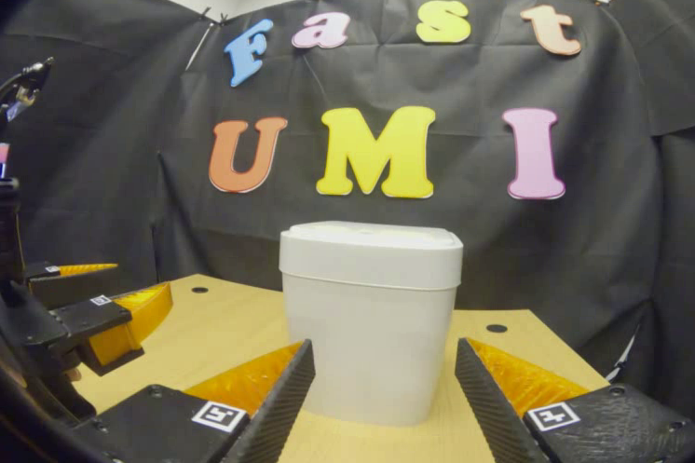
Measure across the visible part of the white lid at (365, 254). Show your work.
Physical size ~ 19.7 cm
Edge pixels: (280, 248), (462, 261)
Size in the image = sqrt((462 - 280)**2 + (261 - 248)**2) = 182 px
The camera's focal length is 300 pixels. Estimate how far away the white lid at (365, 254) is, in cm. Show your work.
Depth = focal length * physical size / size in the image = 300 * 19.7 / 182 = 32.5 cm
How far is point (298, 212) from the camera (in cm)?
90.6
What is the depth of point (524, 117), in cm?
76.7
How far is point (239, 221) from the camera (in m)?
0.930
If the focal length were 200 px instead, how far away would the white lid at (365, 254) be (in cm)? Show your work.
Depth = focal length * physical size / size in the image = 200 * 19.7 / 182 = 21.6 cm
